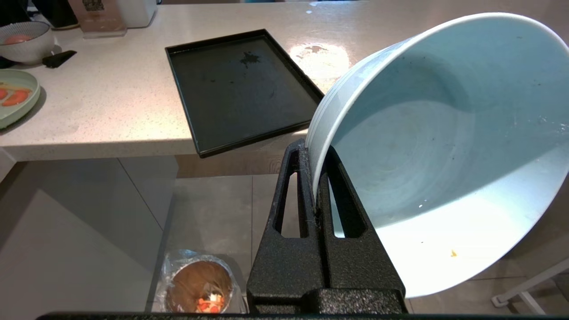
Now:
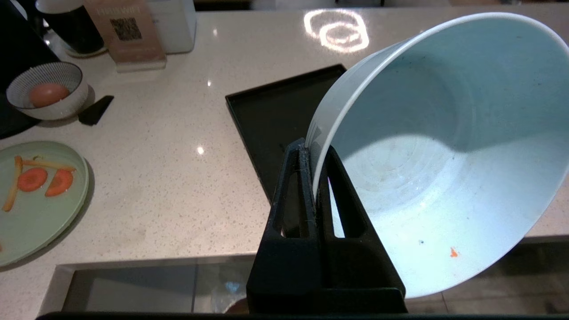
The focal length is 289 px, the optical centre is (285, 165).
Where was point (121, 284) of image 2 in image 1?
[66, 210]
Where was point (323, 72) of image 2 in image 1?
[250, 36]
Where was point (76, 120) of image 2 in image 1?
[41, 65]
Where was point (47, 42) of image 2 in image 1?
[30, 18]
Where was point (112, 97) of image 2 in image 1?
[75, 52]
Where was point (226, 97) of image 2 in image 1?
[166, 49]
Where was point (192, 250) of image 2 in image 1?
[113, 137]
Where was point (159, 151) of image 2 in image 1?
[104, 82]
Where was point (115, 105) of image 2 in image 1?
[76, 57]
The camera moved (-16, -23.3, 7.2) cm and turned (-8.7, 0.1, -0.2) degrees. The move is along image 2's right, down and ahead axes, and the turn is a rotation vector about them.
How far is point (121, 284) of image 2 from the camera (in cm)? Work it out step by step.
In image 1: (66, 210)
Lens distortion: small
With the camera's turn undone = (66, 210) rotated by (8.7, -0.1, 0.2) degrees = (68, 165)
Parallax in y = 165 - 284 = -119 px
Pixels from centre = 165 - 165 = 0 px
Depth = (focal length * move down - pixels from centre * move ahead) / parallax = (289 * (-23.3) - 0 * 7.2) / (-119) = (-6733.7 - 0) / (-119) = -6733.7 / (-119) = 56.6 cm
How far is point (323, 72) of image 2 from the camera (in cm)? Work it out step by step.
In image 1: (250, 36)
Lens distortion: small
With the camera's turn undone = (250, 36) rotated by (8.7, -0.1, 0.2) degrees = (247, -21)
Parallax in y = -21 - 72 = -93 px
Pixels from centre = -21 - 165 = -186 px
Depth = (focal length * move down - pixels from centre * move ahead) / parallax = (289 * (-23.3) - (-186) * 7.2) / (-93) = (-6733.7 - (-1339.2)) / (-93) = -5394.5 / (-93) = 58.0 cm
